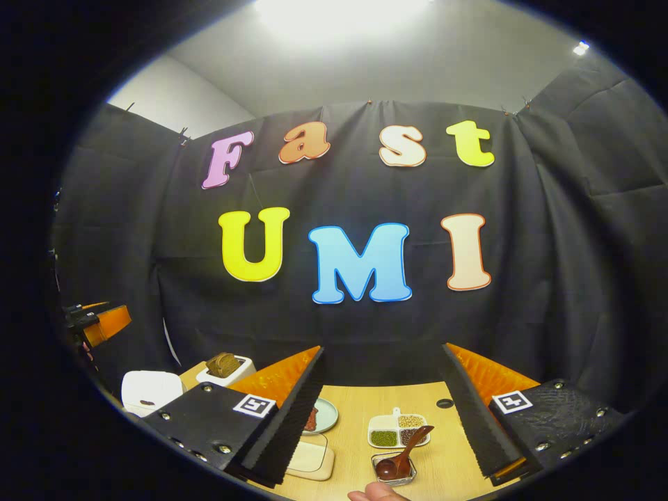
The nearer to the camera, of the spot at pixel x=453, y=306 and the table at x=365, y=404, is the table at x=365, y=404.
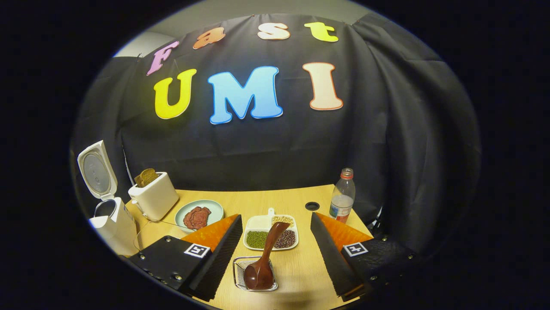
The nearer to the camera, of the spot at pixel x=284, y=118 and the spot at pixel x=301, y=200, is the spot at pixel x=301, y=200.
